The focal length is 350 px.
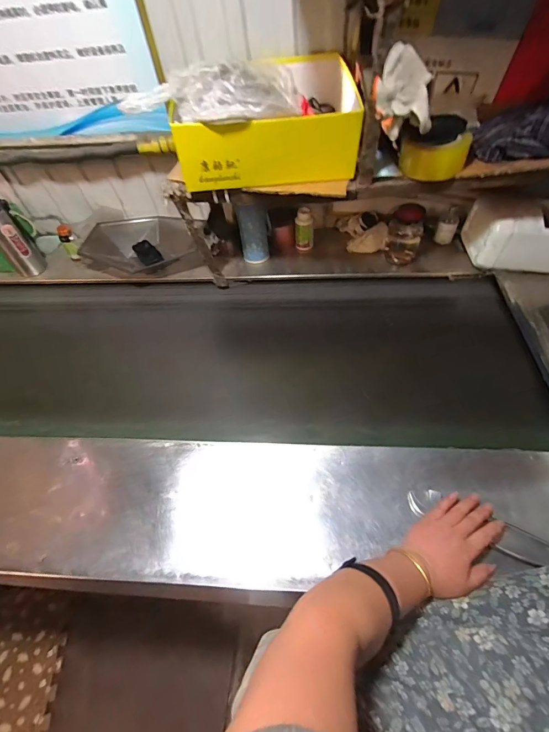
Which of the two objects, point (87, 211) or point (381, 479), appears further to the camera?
point (87, 211)

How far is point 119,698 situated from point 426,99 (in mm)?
1625

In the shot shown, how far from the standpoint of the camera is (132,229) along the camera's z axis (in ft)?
3.395

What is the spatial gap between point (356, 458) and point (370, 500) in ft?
0.232

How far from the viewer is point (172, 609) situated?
1.110m

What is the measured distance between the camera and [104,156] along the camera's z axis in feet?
3.013

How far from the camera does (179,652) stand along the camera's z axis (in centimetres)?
106.7

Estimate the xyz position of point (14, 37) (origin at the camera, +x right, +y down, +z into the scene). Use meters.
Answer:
(-0.541, -0.685, 0.726)

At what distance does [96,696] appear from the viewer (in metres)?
1.053

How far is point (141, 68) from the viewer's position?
75.1 cm

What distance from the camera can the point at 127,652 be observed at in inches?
42.82

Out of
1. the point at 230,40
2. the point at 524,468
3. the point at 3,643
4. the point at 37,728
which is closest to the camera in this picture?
the point at 524,468

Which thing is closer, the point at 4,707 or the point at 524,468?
the point at 524,468

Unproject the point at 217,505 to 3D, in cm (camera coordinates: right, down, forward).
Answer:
(-9.6, 23.5, 58.7)

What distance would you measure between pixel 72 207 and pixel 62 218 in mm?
61

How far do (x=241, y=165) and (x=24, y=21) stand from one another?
55.1 cm

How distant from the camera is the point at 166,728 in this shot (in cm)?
99.2

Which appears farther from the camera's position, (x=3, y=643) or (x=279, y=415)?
(x=3, y=643)

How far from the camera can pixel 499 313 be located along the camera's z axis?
0.805 meters

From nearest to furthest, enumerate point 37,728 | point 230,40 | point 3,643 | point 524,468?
point 524,468, point 230,40, point 37,728, point 3,643

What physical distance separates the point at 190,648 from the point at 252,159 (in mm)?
1331

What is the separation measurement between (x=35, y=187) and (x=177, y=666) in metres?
1.482

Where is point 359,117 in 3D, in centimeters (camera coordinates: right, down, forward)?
(14.3, -42.1, 58.9)
